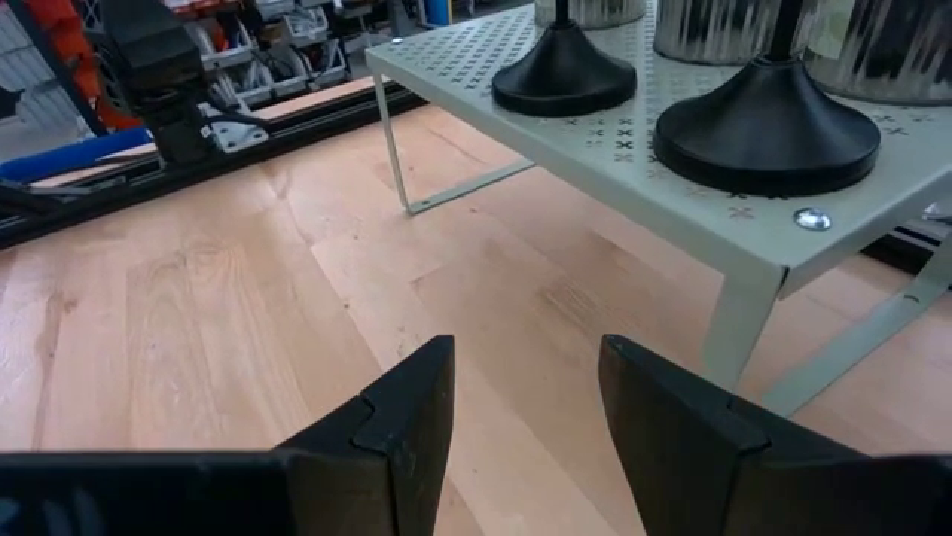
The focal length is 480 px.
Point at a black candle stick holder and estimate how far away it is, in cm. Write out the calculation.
Position in the image: (762, 139)
Edges: (730, 79), (830, 189)
Size in pixels = sqrt((830 - 730)**2 + (189 - 79)**2) = 149 px
Real size ~ 4.6 cm
Depth = focal length * real size / size in pixels = 480 * 4.6 / 149 = 14.8 cm
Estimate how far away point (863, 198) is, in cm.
13.8
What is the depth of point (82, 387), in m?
0.306
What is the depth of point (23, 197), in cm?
45.2
